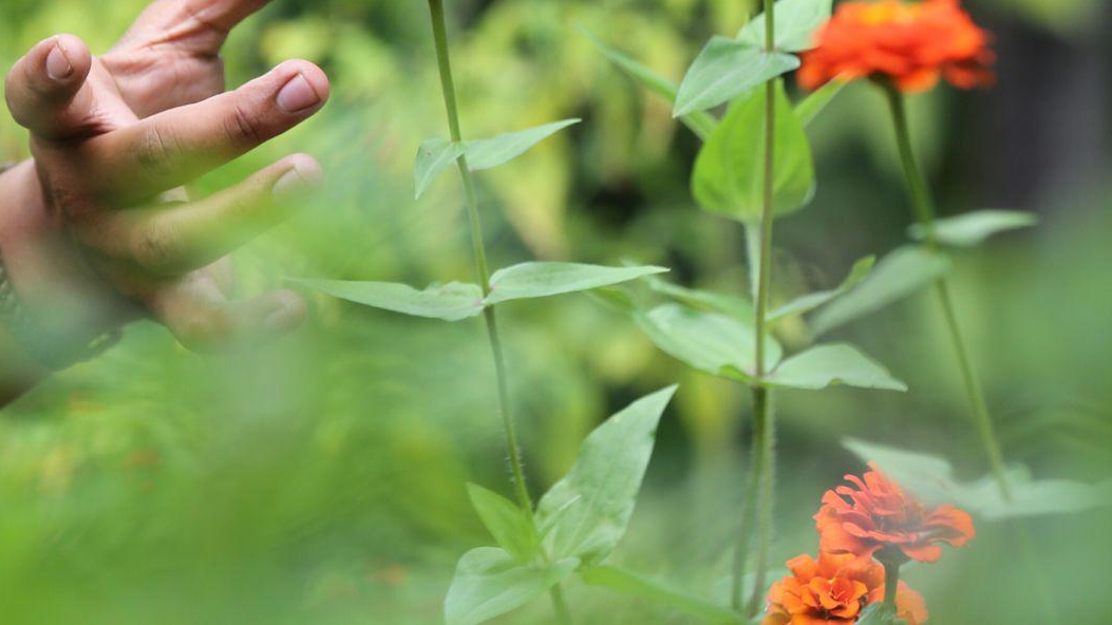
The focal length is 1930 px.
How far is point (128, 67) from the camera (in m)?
0.63
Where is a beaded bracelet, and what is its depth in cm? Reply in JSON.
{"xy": [12, 303], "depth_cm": 59.2}
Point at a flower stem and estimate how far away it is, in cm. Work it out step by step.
Location: (943, 294)
Edge pixels: (886, 84), (1004, 498)
Size in the image = sqrt((1004 - 886)^2 + (498 - 84)^2) = 430 px
Actual size ≈ 13.5 cm
Distance = focal length * actual size / size in the image = 1930 * 13.5 / 430 = 60.6 cm
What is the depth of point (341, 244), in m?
0.43
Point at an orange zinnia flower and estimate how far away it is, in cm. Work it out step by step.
Location: (899, 44)
Edge pixels: (803, 55), (987, 42)
Size in the image = sqrt((987 - 803)^2 + (55 - 42)^2) = 184 px
Actual size ≈ 6.0 cm
Distance = focal length * actual size / size in the image = 1930 * 6.0 / 184 = 62.9 cm
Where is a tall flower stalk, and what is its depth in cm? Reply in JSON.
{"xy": [765, 275], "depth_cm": 51.5}
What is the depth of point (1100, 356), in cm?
37.2
